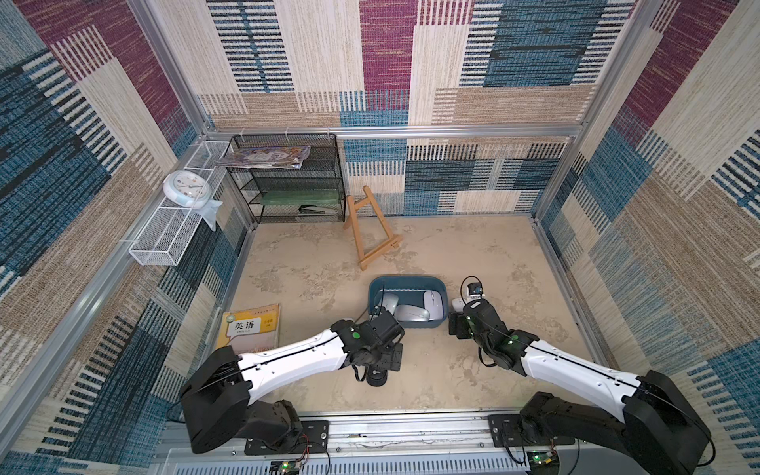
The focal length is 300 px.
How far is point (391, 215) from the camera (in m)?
1.259
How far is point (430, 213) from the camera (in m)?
1.264
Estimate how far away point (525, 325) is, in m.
0.936
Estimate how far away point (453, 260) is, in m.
1.102
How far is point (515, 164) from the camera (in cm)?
108.9
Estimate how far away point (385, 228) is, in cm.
107.0
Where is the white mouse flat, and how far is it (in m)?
(432, 299), 0.961 m
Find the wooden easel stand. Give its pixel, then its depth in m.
(394, 241), 1.088 m
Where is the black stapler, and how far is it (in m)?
(304, 209), 1.107 m
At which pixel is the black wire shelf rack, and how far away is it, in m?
(309, 191), 1.121 m
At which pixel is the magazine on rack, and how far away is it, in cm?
(287, 157), 88.8 cm
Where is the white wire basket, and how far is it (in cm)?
(163, 241), 71.1 cm
